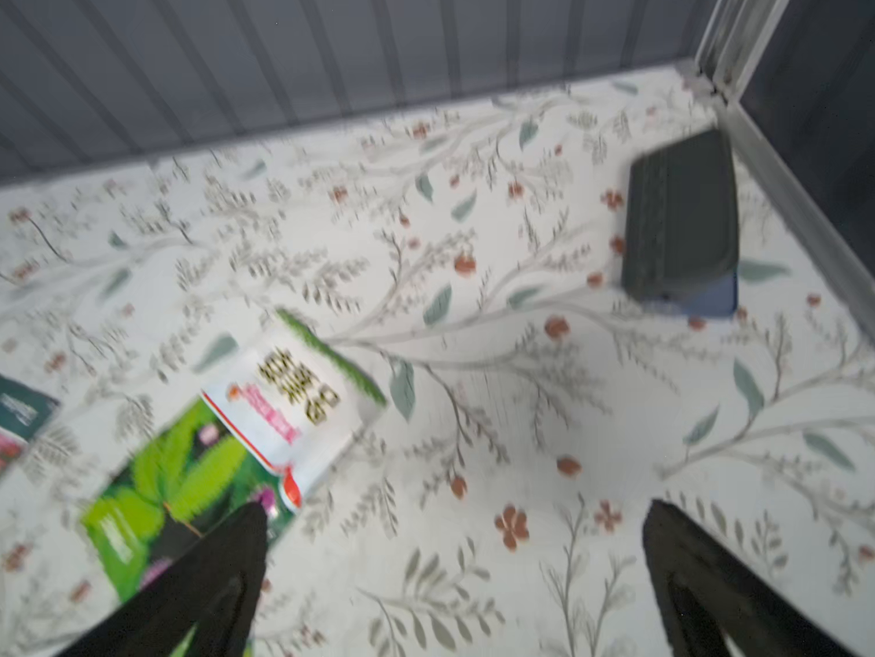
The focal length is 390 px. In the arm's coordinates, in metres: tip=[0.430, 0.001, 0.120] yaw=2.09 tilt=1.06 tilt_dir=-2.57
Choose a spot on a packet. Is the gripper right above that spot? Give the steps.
Packet: pixel (256, 441)
Spot straight below the gripper: (484, 556)
Gap right in the image ~ -0.128 m
Gap up in the image ~ 0.051 m
Image right, in the arm's axes = (cos(yaw), sin(yaw)) = (cos(2.09), sin(2.09)) = (-0.496, 0.868)
Image up, in the arm's axes = (-sin(yaw), cos(yaw)) = (-0.868, -0.496)
Move = gap right * image right + gap up * image up = -0.128 * (-0.496, 0.868) + 0.051 * (-0.868, -0.496) = (0.019, -0.136) m
Target = tip + move = (0.430, 0.001) + (0.019, -0.136) = (0.449, -0.135) m
Length of the move = sqrt(0.019**2 + (-0.136)**2) = 0.137 m
Lined up (within 0.02 m)? 0.137 >= 0.02, so no
